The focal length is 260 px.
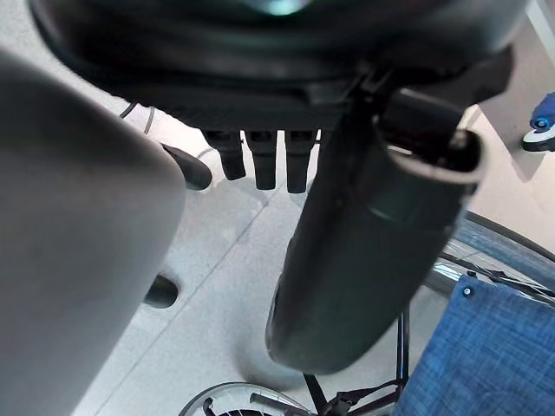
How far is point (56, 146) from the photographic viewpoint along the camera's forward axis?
118 mm

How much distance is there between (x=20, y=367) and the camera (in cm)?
12.2

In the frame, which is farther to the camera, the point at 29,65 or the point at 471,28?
the point at 29,65

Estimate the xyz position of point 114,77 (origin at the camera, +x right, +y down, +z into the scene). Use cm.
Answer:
(-3.2, -2.5, 4.7)

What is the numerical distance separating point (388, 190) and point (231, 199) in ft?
1.820

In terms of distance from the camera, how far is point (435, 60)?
4.5 cm

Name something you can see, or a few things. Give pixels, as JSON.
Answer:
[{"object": "blue cloth", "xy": [486, 347]}]

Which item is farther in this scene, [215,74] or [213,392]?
[213,392]

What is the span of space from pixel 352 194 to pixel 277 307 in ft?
0.135

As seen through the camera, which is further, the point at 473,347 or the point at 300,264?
the point at 473,347

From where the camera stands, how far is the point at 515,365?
27.3cm

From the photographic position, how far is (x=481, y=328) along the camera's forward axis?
1.059 ft

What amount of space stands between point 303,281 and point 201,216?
21.41 inches

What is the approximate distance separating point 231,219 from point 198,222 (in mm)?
72

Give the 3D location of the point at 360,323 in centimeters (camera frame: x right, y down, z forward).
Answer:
(1.6, 2.5, 6.2)

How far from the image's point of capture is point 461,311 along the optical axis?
35.9 centimetres

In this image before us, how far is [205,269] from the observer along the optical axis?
1.927 feet

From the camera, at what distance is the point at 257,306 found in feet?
2.086
